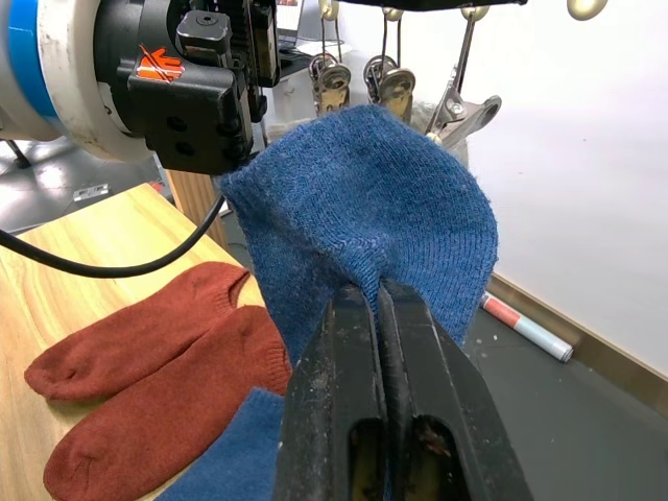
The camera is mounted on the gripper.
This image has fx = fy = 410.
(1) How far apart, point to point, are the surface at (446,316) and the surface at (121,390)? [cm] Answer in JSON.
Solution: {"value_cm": 27.6}
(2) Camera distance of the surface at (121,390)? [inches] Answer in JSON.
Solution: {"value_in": 11.7}
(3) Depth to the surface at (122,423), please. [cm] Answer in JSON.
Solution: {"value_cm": 27.1}
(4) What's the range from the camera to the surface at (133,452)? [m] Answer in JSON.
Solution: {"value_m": 0.258}
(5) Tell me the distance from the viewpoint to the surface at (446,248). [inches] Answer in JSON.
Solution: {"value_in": 4.6}
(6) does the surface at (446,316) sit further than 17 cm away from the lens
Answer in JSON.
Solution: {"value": false}
